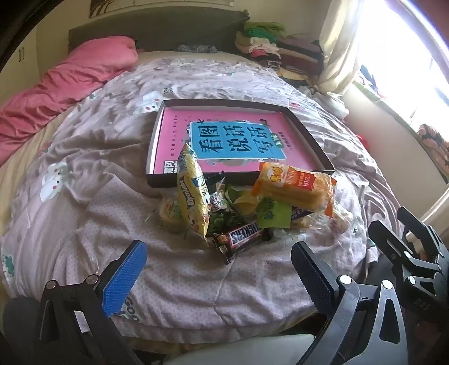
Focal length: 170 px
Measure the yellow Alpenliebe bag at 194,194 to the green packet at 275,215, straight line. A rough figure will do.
10cm
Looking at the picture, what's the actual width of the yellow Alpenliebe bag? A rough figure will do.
3cm
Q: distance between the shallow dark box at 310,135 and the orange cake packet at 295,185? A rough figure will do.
20cm
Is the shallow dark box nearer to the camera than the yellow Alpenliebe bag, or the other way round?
The yellow Alpenliebe bag
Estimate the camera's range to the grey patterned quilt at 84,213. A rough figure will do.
17cm
